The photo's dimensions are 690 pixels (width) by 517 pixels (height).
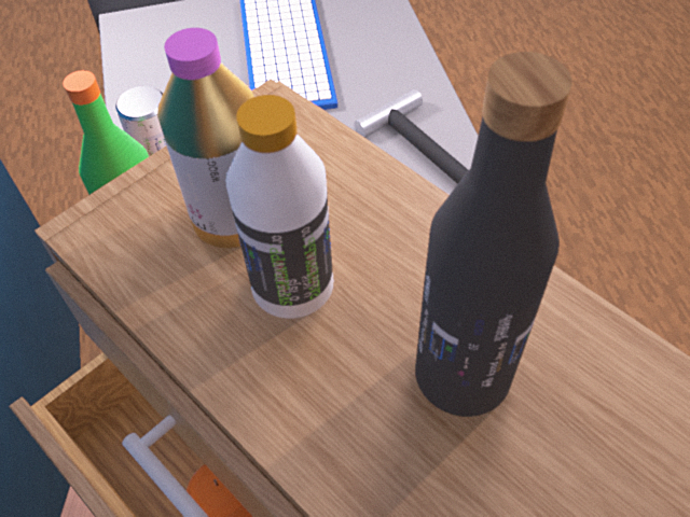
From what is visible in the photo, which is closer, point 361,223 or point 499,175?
point 499,175

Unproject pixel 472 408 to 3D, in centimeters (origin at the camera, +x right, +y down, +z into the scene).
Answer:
(7.5, 8.8, 41.8)

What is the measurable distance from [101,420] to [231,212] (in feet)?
1.00

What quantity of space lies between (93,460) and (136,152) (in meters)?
0.32

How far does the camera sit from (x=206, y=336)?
1.526ft

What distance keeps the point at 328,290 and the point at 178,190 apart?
0.502 feet

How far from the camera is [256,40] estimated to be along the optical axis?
117.4 centimetres

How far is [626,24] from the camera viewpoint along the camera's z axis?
96.56 inches

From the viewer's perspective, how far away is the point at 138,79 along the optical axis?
3.776 feet

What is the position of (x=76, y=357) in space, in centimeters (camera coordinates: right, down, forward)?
(-64.4, 23.6, 170.8)

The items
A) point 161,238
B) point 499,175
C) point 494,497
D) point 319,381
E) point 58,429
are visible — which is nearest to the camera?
point 499,175

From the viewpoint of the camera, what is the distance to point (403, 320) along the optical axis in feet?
1.54

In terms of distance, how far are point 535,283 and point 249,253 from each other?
17.8cm

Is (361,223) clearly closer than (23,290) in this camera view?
Yes

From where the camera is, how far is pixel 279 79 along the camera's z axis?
1.12 m

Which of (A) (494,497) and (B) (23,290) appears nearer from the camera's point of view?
(A) (494,497)

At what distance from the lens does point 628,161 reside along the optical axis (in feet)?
6.82

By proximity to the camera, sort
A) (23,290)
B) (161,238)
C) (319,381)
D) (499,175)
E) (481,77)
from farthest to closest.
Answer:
(481,77) > (23,290) > (161,238) > (319,381) > (499,175)

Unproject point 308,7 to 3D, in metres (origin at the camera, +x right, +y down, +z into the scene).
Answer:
(-0.062, -0.432, 1.224)

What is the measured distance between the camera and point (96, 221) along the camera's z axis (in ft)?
1.73

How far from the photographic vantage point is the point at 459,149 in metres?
1.04

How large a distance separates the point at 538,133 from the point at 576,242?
5.697ft

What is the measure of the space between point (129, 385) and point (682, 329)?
1488 mm
